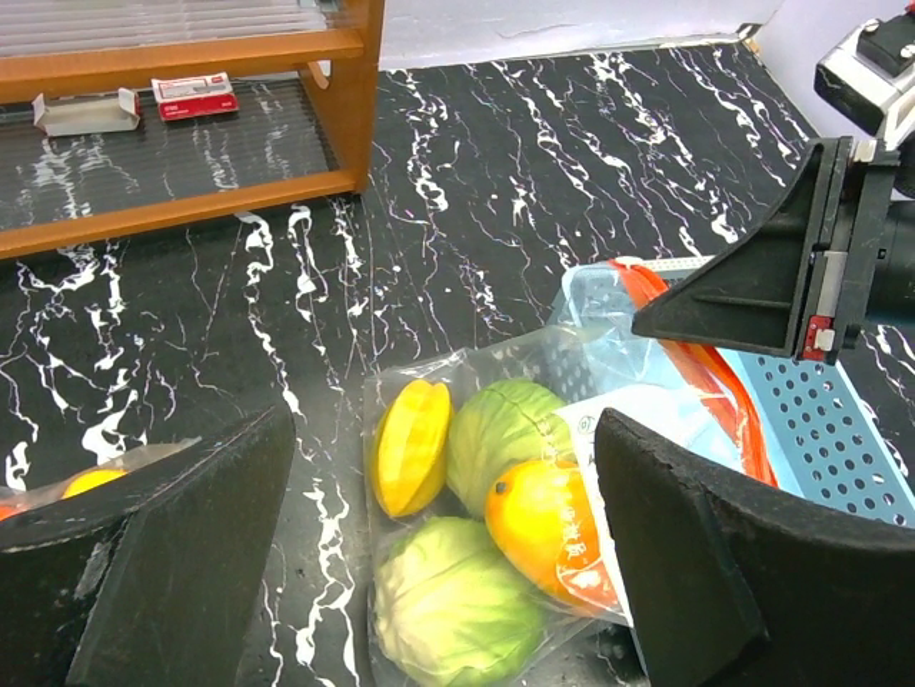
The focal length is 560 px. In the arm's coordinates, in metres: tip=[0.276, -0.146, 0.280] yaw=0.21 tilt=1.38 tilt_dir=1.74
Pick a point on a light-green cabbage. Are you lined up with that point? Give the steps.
Light-green cabbage: pixel (459, 616)
Going straight down, the gripper lands at: (363, 562)
Error right in the image ≈ 0.046 m
Error up in the image ≈ -0.037 m
Image right, in the arm's axes = (cos(yaw), sin(yaw)) = (cos(0.21), sin(0.21)) = (0.978, 0.208)
Image up, in the arm's axes = (-sin(yaw), cos(yaw)) = (-0.208, 0.978)
Move = error right * image right + error up * image up = 0.046 * (0.978, 0.208) + (-0.037) * (-0.208, 0.978) = (0.053, -0.027) m
Goal = tip + move = (0.276, -0.146) + (0.053, -0.027) = (0.329, -0.173) m
Length of the move = sqrt(0.053^2 + (-0.027)^2) = 0.059 m
Lined up (within 0.02 m)? 0.059 >= 0.02, so no
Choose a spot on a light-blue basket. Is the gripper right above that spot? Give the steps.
Light-blue basket: pixel (831, 458)
Going straight down, the gripper lands at: (363, 562)
Error right in the image ≈ 0.351 m
Error up in the image ≈ 0.078 m
Image right, in the arm's axes = (cos(yaw), sin(yaw)) = (cos(0.21), sin(0.21)) = (0.978, 0.208)
Image up, in the arm's axes = (-sin(yaw), cos(yaw)) = (-0.208, 0.978)
Move = error right * image right + error up * image up = 0.351 * (0.978, 0.208) + 0.078 * (-0.208, 0.978) = (0.327, 0.149) m
Goal = tip + move = (0.276, -0.146) + (0.327, 0.149) = (0.603, 0.003) m
Length of the move = sqrt(0.327^2 + 0.149^2) = 0.359 m
Lined up (within 0.02 m)? 0.359 >= 0.02, so no
